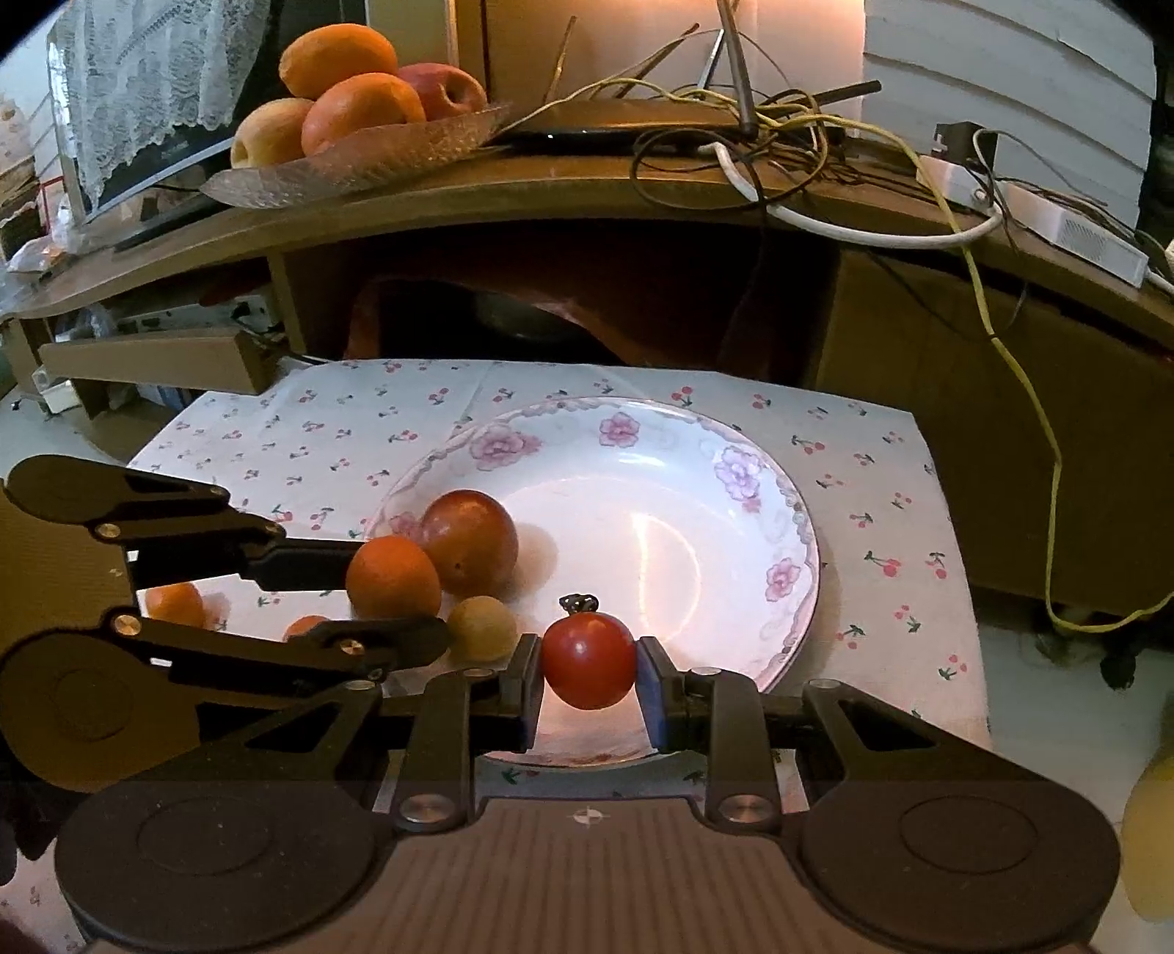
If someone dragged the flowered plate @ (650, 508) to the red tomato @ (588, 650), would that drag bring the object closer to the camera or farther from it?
Closer
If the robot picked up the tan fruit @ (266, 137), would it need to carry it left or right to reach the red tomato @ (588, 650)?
Right
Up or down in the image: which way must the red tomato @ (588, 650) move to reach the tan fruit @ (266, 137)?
Up
